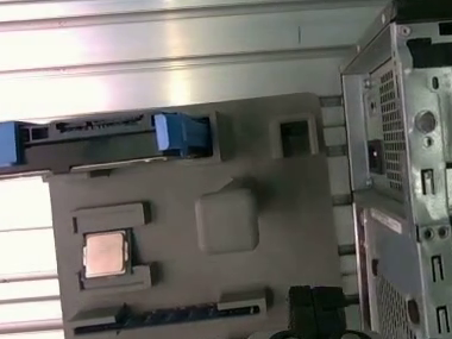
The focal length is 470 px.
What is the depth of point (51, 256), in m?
0.372
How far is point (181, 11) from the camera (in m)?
0.383
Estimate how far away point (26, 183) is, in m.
0.374
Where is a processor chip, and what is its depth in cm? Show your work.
Location: (107, 249)
Opposite edges: (83, 254), (127, 254)
Size in pixels = 127 − 83 = 44 px
Physical size ≈ 3.4 cm
Distance from the camera = focal length × physical size / size in pixels = 470 × 3.4 / 44 = 36.3 cm
